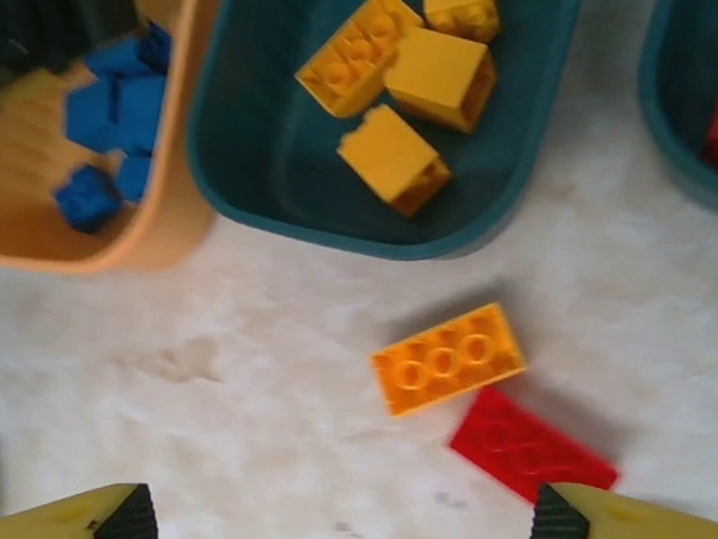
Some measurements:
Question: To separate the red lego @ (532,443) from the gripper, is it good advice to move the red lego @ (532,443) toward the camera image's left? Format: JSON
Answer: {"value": "no"}

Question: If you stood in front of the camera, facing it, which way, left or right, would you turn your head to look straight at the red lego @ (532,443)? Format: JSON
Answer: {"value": "left"}

